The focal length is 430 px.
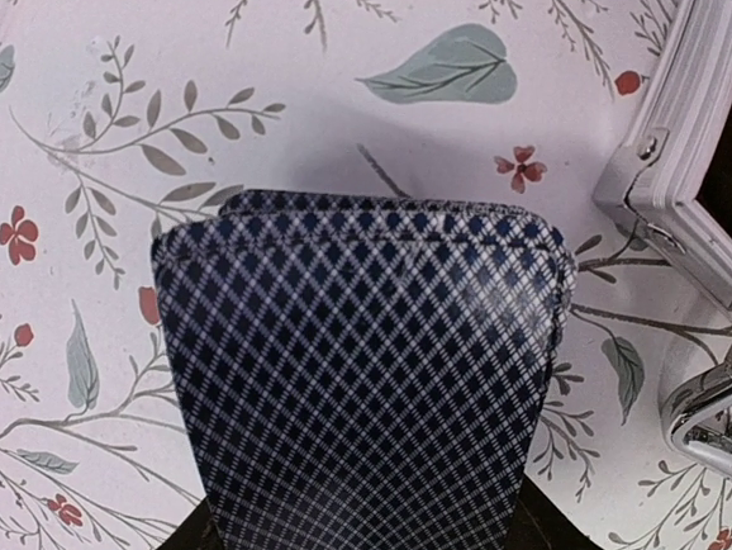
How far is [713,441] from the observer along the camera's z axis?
96 mm

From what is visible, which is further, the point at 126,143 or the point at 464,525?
the point at 126,143

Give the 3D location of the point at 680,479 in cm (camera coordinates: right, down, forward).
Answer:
(10.5, 6.9, 10.7)

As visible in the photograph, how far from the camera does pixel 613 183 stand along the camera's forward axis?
84mm

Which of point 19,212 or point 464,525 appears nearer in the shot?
point 464,525

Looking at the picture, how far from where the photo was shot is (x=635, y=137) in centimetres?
8.3

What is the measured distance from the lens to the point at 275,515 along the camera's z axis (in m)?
0.06

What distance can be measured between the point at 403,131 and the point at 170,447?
0.10 metres

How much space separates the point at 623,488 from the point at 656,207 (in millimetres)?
93

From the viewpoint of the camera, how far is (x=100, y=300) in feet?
0.32

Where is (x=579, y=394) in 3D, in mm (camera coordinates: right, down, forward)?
(55, 31, 100)

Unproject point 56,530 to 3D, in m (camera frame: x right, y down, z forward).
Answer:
(-0.116, 0.097, 0.114)

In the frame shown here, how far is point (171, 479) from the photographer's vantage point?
0.11m

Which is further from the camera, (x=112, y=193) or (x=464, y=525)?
(x=112, y=193)

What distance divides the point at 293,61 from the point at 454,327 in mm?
67

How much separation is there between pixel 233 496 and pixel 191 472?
0.176 feet

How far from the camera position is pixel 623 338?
3.83 inches

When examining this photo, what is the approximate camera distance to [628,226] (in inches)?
3.43

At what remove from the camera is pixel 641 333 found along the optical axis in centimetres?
9.7

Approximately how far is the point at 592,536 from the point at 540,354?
0.10 meters

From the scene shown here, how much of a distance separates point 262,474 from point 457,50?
0.301 feet
